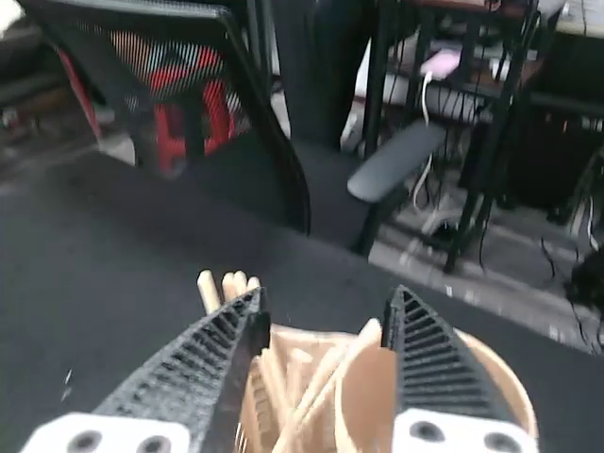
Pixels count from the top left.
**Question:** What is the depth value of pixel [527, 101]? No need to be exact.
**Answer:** 1.2m

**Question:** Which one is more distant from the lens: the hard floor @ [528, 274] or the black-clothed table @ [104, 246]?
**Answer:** The hard floor

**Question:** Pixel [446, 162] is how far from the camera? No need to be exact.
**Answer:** 1.7m

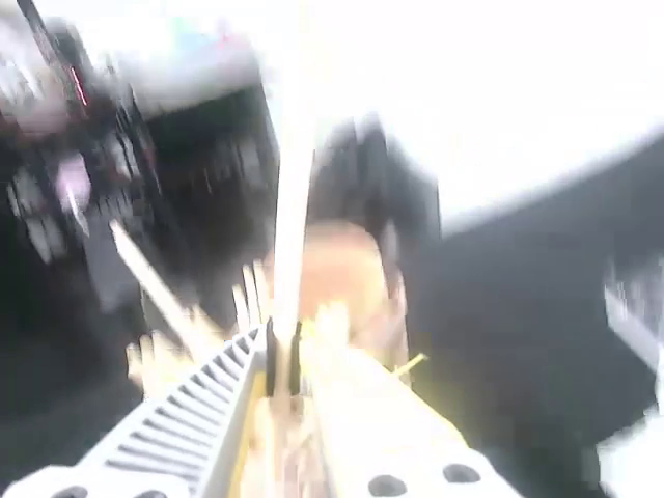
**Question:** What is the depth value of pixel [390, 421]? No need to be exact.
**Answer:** 0.1m

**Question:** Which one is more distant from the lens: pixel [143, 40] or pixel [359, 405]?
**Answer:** Pixel [143, 40]

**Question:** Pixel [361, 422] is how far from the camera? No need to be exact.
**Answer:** 0.1m

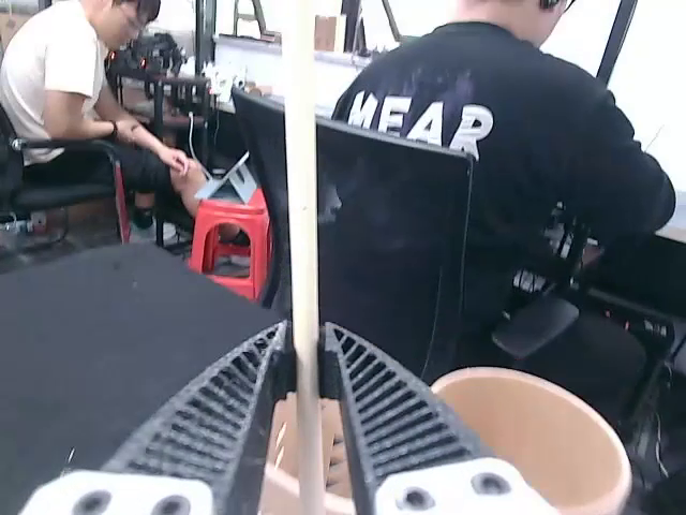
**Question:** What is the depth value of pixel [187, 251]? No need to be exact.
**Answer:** 2.2m

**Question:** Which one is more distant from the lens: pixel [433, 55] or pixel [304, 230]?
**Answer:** Pixel [433, 55]

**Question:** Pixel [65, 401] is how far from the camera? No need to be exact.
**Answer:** 0.4m

